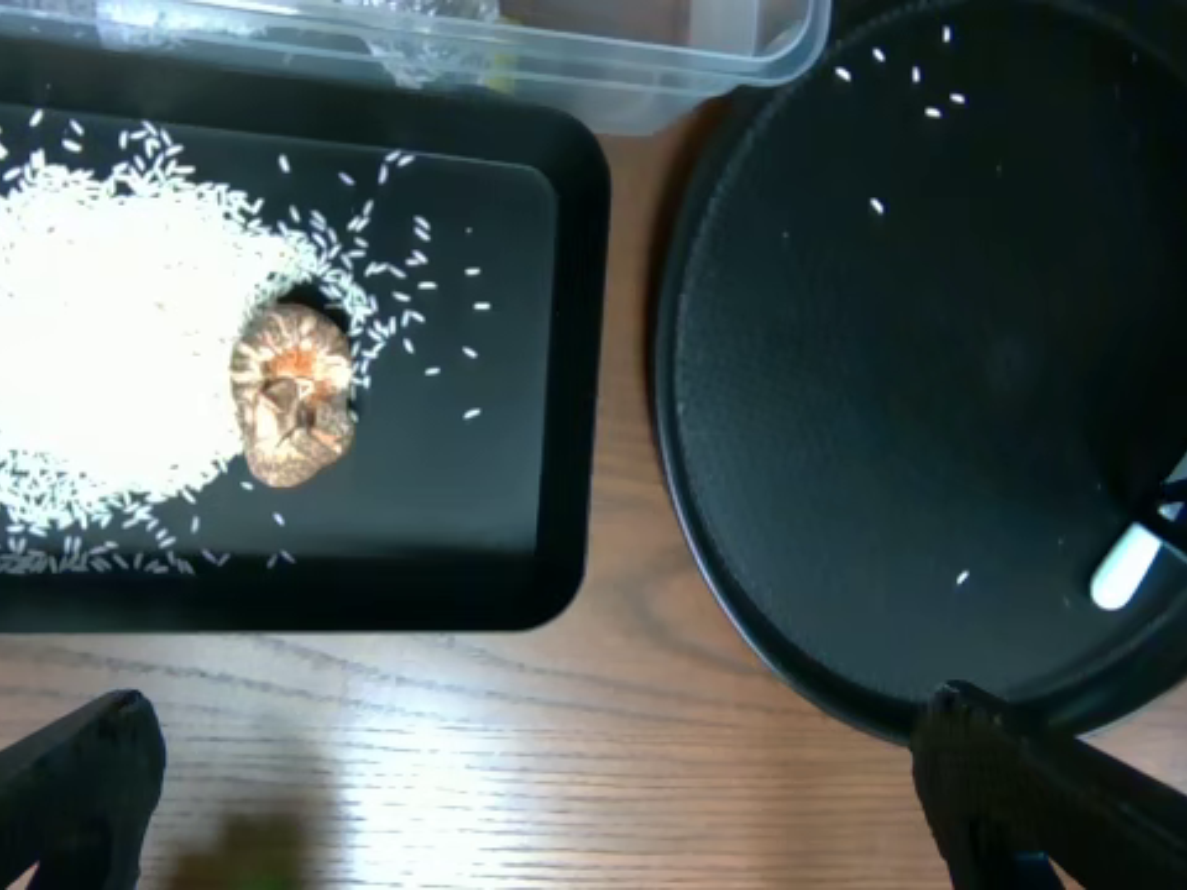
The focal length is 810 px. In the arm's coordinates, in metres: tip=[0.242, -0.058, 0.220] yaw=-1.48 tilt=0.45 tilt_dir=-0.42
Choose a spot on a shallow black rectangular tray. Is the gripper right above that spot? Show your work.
Shallow black rectangular tray: at (438, 535)
Going straight down, the gripper lands at: (405, 490)
Gap right in the picture ≈ 0.013 m
Gap up in the picture ≈ -0.018 m
Picture right, in the arm's axes = (cos(yaw), sin(yaw)) = (cos(-1.48), sin(-1.48)) = (0.091, -0.996)
Picture up, in the arm's axes = (-sin(yaw), cos(yaw)) = (0.996, 0.091)
Move = gap right * picture right + gap up * picture up = 0.013 * (0.091, -0.996) + (-0.018) * (0.996, 0.091) = (-0.017, -0.015) m
Target = tip + move = (0.242, -0.058) + (-0.017, -0.015) = (0.225, -0.073) m
Distance to move = sqrt((-0.017)^2 + (-0.015)^2) = 0.023 m
Lined up (within 0.02 m)? 0.023 >= 0.02, so no
